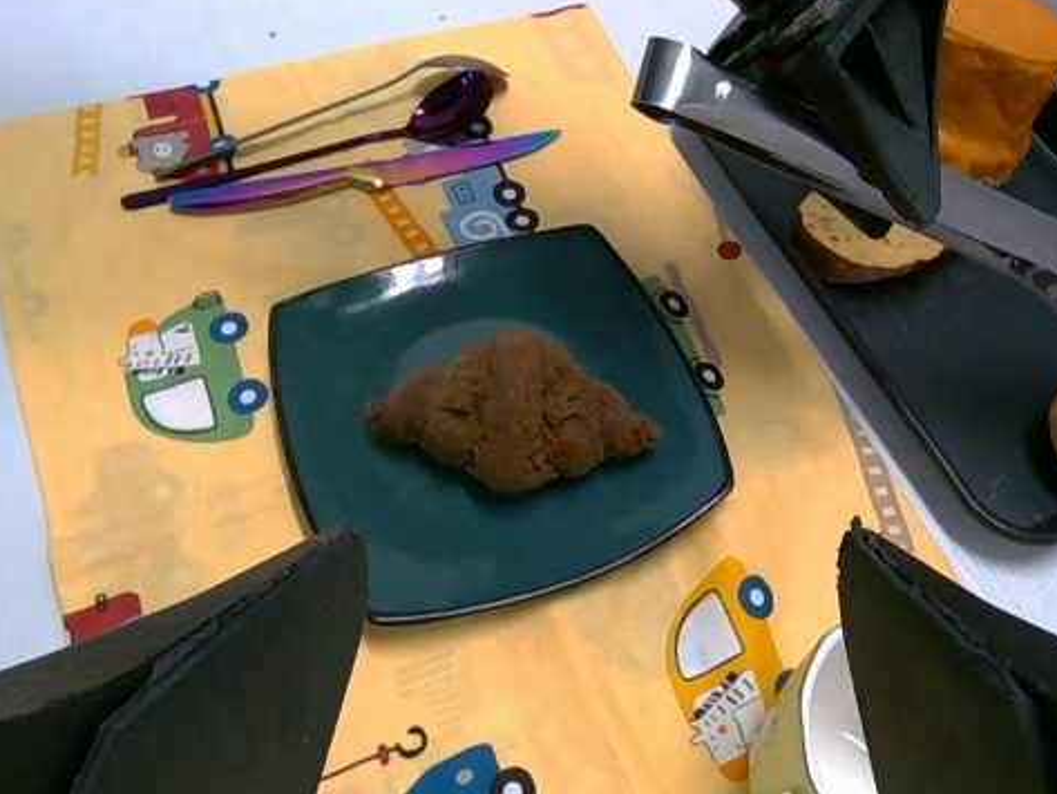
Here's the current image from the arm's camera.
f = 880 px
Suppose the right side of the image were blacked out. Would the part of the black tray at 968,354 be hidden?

Yes.

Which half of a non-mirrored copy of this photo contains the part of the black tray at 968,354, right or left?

Right.

